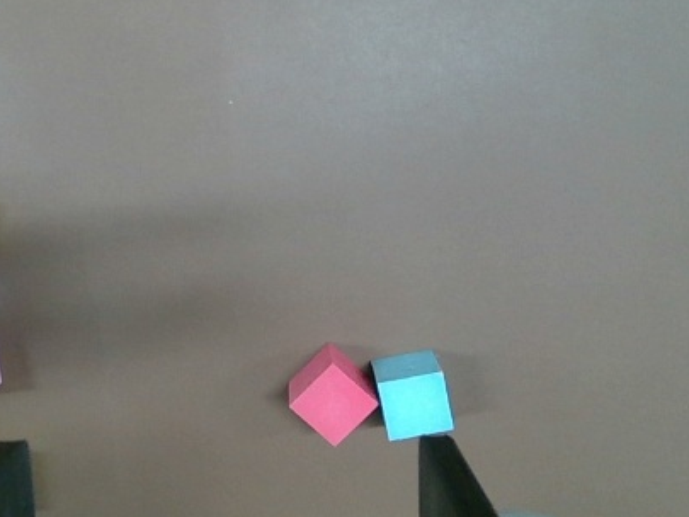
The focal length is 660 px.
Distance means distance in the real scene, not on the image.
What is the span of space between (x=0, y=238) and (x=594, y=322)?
59.2 cm

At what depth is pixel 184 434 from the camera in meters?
0.675

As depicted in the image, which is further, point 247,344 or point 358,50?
point 247,344

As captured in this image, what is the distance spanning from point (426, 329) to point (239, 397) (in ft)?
0.654

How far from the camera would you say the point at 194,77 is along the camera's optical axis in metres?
0.601

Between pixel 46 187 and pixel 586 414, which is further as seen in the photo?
pixel 586 414

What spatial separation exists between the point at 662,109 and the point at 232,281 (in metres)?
0.440

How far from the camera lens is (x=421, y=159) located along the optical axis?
2.081 feet

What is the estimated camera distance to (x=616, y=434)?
708 millimetres

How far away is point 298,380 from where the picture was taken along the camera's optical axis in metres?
0.650

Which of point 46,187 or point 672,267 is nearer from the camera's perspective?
point 46,187

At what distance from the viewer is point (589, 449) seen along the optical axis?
71.0cm

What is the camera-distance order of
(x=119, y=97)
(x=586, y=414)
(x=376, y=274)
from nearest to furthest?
(x=119, y=97) → (x=376, y=274) → (x=586, y=414)

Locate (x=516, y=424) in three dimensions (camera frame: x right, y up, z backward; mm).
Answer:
(170, -166, -698)

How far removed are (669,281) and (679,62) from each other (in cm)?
20.9

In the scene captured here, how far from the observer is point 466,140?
2.080 ft

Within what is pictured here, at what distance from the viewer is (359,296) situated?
0.658 metres

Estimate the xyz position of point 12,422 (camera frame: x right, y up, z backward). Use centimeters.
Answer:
(-34.3, -17.1, -65.9)

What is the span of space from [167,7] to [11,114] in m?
0.184

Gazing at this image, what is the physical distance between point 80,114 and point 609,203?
0.515 m

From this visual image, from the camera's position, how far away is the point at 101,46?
0.588 meters

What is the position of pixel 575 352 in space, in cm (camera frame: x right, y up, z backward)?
(22.6, -9.2, -68.7)

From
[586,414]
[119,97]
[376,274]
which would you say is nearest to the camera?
[119,97]
